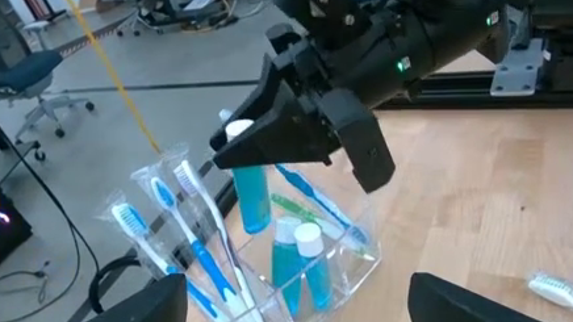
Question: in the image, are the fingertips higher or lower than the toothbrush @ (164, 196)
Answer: lower

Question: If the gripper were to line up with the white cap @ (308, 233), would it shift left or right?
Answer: right

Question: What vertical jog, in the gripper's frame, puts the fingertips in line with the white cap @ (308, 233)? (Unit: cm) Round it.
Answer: 8 centimeters down

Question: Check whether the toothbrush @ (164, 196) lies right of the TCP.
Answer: no

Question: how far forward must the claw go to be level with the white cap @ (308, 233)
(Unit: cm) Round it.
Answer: 23 centimeters

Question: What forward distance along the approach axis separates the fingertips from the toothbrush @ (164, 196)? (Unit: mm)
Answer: 237 millimeters

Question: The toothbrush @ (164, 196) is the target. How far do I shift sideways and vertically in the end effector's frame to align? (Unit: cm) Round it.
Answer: 9 centimeters left, 5 centimeters down

